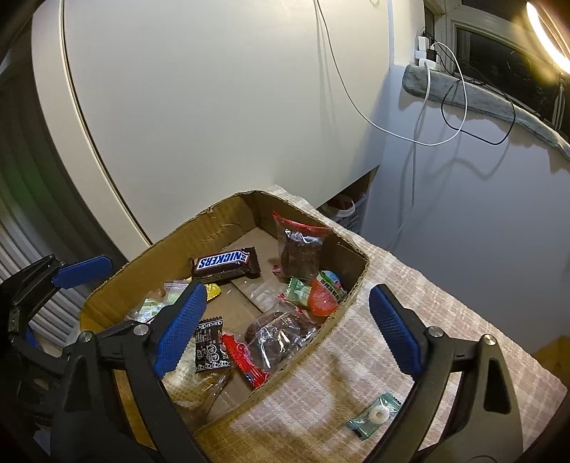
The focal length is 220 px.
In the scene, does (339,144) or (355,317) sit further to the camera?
(339,144)

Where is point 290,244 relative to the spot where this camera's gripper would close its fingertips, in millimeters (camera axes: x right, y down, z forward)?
(3, -19, 66)

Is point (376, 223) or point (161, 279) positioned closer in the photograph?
point (161, 279)

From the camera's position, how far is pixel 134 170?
205 mm

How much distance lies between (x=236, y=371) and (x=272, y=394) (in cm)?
3.9

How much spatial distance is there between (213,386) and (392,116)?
0.658 m

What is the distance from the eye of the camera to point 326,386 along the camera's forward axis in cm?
14.9

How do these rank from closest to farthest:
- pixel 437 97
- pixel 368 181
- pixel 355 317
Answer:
pixel 355 317
pixel 437 97
pixel 368 181

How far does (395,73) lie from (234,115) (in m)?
0.447

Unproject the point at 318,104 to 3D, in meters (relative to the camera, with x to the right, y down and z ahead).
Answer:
(0.057, -0.211, 0.342)

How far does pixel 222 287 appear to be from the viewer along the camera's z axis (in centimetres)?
22.8

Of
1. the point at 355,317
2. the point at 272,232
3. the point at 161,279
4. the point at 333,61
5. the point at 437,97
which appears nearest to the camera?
the point at 355,317

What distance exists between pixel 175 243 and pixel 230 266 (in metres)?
0.067

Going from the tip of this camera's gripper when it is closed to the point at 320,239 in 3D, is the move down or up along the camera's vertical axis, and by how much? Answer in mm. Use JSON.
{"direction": "up", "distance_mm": 24}

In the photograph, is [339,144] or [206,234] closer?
[206,234]

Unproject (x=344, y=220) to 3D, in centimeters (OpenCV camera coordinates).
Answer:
(18.6, -1.5, 68.5)

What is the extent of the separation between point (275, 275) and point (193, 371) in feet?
0.427

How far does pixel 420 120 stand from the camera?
17.30 inches

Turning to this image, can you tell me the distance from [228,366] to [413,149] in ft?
2.048

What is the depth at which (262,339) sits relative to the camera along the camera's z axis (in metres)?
0.144

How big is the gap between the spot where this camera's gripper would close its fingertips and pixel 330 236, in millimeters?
81

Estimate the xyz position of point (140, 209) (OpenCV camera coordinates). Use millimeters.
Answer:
(-183, -19, 233)

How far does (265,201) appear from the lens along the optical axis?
24.9cm

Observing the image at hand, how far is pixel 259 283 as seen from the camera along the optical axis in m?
0.224

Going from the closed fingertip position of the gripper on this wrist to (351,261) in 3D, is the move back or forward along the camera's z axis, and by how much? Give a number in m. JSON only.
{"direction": "forward", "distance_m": 0.056}

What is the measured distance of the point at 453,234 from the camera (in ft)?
1.685

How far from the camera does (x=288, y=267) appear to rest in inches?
8.10
